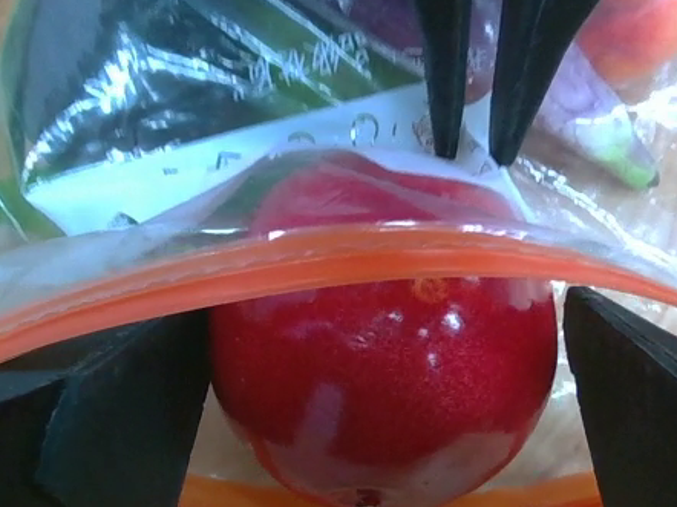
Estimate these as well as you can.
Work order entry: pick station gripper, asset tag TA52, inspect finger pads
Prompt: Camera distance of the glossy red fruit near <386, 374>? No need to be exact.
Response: 4 in

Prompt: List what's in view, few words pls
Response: red fruit, clear bag with orange edge, dark gripper fingers, printed packaging, purple item with green tip

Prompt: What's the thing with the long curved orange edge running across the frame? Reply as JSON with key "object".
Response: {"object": "clear plastic bag"}

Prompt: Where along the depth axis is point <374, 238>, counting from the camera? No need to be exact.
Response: 4 in

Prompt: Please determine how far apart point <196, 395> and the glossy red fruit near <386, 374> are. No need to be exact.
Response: 2 in

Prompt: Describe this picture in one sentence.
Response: A close-up of a shiny round red fruit at a clear plastic bag with an orange edge, with dark gripper parts around it and printed packaging and a purple item behind.

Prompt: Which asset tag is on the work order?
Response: The asset tag on the work order is TA52.

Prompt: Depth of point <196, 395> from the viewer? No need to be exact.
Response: 5 in

